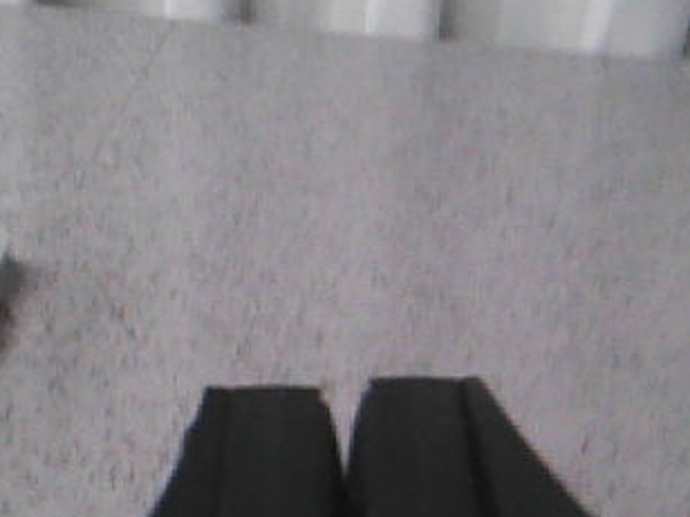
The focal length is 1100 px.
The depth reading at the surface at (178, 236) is 18.7 inches.
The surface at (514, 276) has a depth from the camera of 18.4 inches.
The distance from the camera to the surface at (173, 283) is 17.5 inches.
